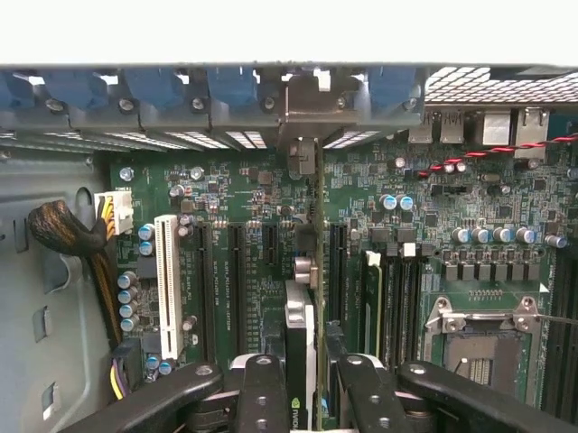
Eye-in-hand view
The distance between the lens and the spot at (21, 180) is 0.148 m.
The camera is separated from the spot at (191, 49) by 0.061 m.
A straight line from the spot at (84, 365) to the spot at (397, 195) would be 0.204 m long.
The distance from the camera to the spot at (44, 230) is 0.145 m.
